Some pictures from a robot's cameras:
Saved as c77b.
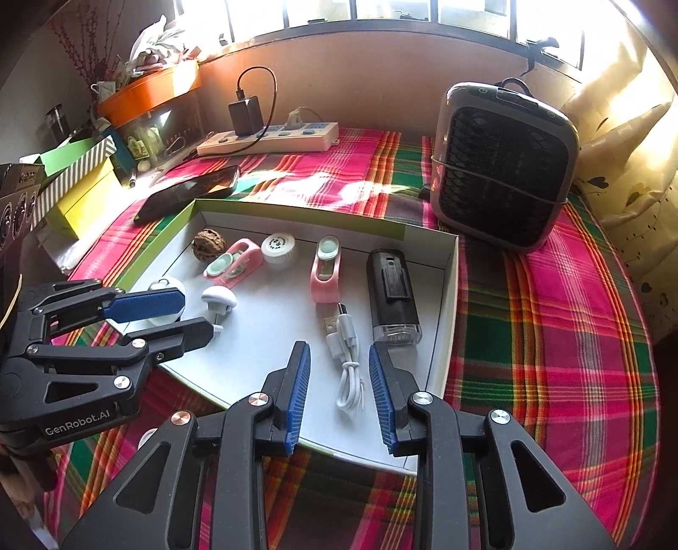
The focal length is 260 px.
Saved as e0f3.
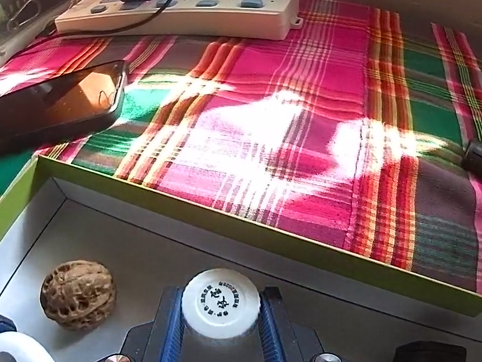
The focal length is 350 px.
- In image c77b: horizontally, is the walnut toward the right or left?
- Left
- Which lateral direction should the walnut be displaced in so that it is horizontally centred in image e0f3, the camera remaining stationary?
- Right
